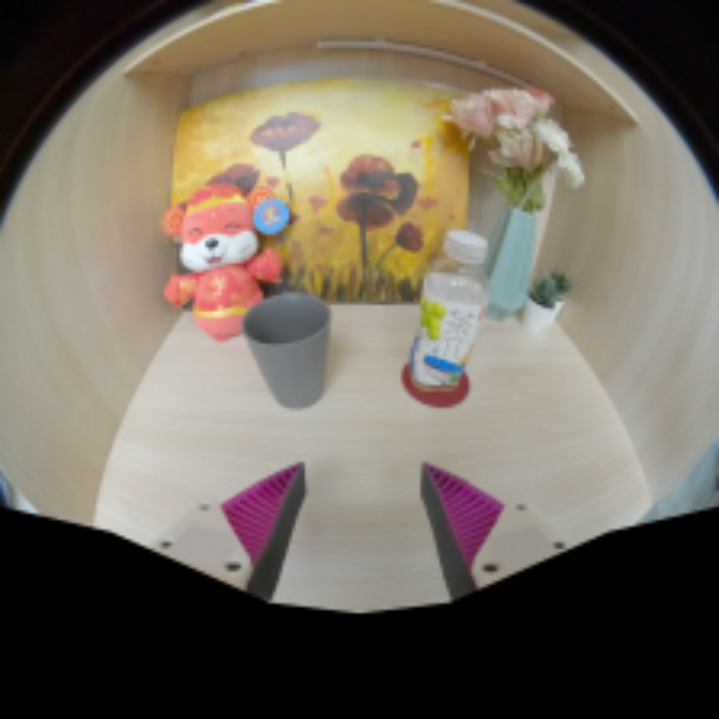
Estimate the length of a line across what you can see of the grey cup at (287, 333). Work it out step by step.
Physical size ≈ 12.1 cm
Edges: (287, 293), (287, 406)
Size in pixels = 406 − 293 = 113 px
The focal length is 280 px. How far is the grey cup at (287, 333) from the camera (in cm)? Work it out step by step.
Distance = focal length × physical size / size in pixels = 280 × 12.1 / 113 = 30.0 cm
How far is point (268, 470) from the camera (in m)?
0.252
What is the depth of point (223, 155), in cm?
31.5
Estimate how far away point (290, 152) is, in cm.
32.8
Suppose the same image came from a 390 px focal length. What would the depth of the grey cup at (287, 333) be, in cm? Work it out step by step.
Distance = focal length × physical size / size in pixels = 390 × 12.1 / 113 = 41.8 cm
